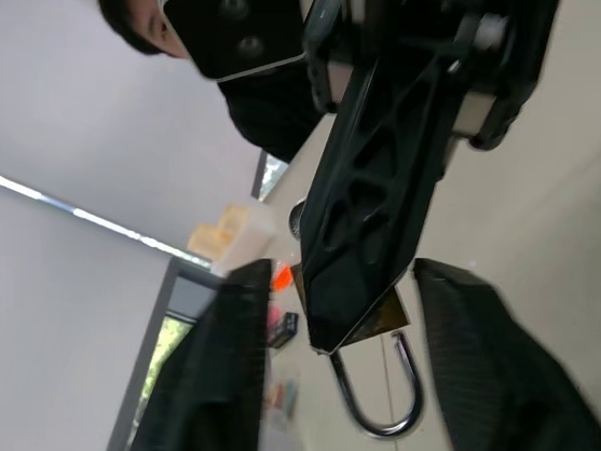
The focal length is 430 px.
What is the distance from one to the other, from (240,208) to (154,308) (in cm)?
35.1

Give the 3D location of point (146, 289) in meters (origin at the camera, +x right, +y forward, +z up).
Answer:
(-0.336, 0.924, -0.141)

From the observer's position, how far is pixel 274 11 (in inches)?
5.29

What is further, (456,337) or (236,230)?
(236,230)

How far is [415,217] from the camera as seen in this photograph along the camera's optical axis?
94mm

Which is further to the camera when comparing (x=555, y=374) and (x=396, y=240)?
(x=396, y=240)

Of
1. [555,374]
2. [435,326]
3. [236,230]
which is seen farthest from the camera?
[236,230]

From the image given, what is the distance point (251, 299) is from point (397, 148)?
4.8 cm

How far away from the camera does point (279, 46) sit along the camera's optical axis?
145 mm

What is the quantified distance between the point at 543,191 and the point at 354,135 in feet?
0.648

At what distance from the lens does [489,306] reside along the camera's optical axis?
0.077 meters

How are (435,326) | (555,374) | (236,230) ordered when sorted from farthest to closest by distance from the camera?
(236,230)
(435,326)
(555,374)

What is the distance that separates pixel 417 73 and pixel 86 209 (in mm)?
991

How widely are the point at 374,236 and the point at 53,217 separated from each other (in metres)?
0.990

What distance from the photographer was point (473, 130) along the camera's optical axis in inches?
4.47

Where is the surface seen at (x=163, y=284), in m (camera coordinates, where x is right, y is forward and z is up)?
(-0.305, 0.944, -0.132)

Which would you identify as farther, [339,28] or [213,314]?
[339,28]

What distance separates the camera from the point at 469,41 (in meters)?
0.096

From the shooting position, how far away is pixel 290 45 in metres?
0.144

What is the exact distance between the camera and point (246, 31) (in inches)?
5.51

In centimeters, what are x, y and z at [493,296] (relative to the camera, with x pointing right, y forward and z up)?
(3.7, 8.0, -1.4)

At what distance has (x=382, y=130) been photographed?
99mm
